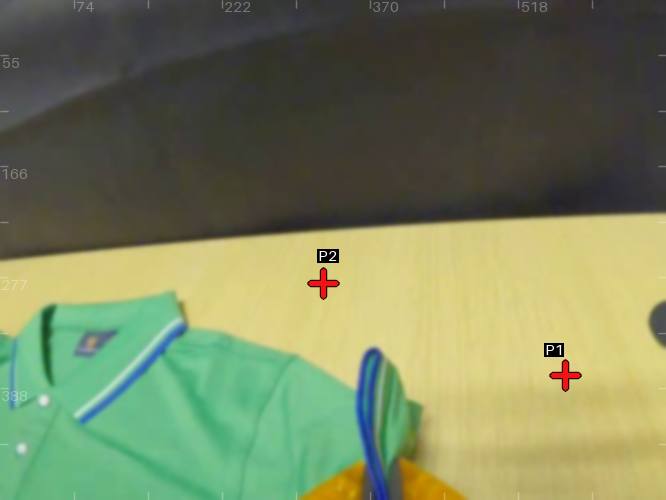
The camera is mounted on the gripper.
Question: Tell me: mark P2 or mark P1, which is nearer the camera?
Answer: Mark P1

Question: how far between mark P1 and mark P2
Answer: 17.0 centimeters

